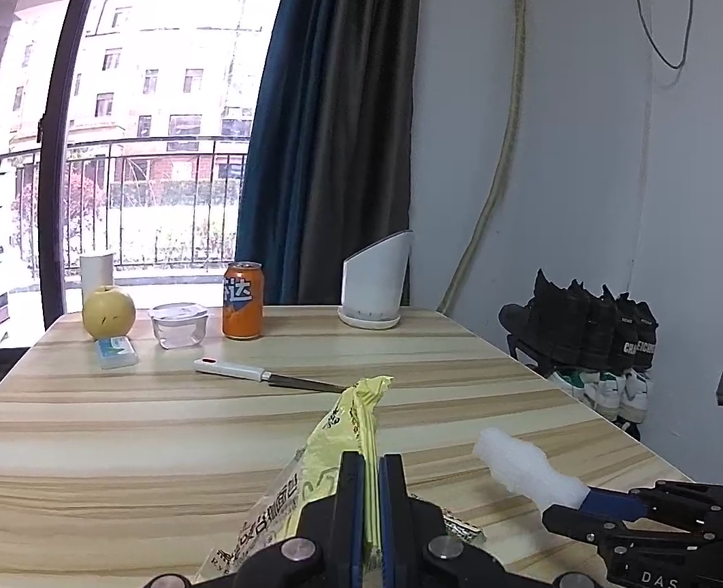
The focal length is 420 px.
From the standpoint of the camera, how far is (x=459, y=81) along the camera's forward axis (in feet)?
4.892

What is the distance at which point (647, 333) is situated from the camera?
0.876m

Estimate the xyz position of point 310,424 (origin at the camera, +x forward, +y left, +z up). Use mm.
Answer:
(407, 52, -131)

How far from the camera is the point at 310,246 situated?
1.335m

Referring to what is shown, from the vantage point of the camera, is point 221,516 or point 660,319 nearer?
point 221,516

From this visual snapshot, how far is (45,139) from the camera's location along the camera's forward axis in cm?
115.6

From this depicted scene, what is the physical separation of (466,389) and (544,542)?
0.920 ft

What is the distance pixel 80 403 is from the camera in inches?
14.88

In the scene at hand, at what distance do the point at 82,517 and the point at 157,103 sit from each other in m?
1.669

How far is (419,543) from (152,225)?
2374 millimetres

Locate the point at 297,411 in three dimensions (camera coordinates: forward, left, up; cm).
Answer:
(42.8, 6.9, -12.3)

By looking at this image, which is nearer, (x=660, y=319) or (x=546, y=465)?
(x=546, y=465)

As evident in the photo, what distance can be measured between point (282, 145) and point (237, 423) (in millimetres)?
1117

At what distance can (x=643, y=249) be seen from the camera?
1062 millimetres

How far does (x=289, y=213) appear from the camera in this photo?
131.7 cm

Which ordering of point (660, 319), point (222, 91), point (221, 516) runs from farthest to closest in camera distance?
point (222, 91) > point (660, 319) > point (221, 516)

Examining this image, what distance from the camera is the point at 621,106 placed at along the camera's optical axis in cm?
110.3

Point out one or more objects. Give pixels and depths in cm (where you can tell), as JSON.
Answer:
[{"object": "clear glass container", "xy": [176, 326]}, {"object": "yellow plastic bag", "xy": [329, 451]}, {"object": "wooden table", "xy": [111, 485], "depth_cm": 26.8}]
